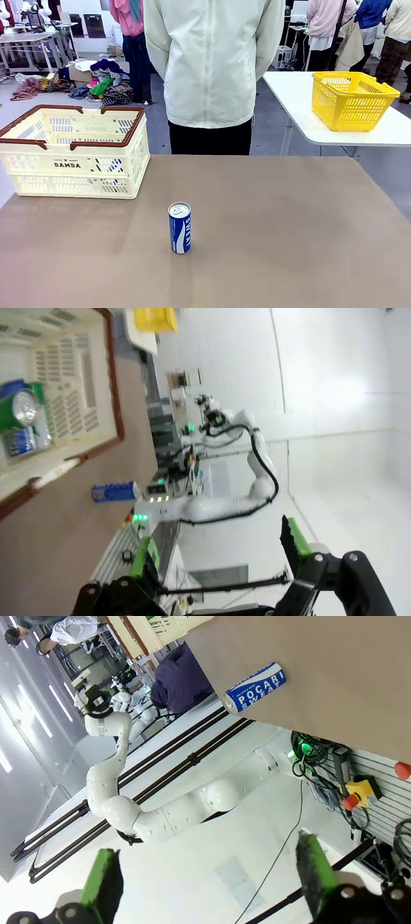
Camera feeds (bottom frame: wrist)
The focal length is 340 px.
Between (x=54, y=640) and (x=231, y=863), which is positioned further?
(x=54, y=640)

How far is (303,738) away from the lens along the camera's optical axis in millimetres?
1044

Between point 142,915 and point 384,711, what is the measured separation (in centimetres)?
134.9

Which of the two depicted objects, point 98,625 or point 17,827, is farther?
point 98,625

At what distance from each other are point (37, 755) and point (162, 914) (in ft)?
11.28

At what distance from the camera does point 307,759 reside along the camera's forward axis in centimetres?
103.2

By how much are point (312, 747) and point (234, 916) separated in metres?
0.82

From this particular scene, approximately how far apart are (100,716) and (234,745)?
32.01 inches

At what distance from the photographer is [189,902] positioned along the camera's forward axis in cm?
141.1

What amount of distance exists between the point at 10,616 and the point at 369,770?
27.990ft

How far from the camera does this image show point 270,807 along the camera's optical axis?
1.50 m

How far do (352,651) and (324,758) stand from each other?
59.3 cm

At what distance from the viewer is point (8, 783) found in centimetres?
295.1

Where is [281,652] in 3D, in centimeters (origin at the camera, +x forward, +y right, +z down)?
(62.4, 15.0, -23.5)

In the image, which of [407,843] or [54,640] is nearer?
[407,843]

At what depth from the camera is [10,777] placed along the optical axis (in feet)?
9.98

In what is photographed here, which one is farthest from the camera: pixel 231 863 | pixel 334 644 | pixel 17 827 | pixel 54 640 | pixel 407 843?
pixel 54 640

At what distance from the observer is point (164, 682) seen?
2.29m

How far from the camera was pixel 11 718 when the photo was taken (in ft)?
12.64

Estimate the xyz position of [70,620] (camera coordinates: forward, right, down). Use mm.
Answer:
(3074, -1435, -1562)

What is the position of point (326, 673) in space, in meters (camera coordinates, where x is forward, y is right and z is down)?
(0.533, 0.209, -0.166)

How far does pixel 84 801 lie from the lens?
1.73 metres

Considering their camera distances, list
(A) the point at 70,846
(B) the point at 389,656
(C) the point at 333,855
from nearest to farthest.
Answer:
(B) the point at 389,656 < (C) the point at 333,855 < (A) the point at 70,846
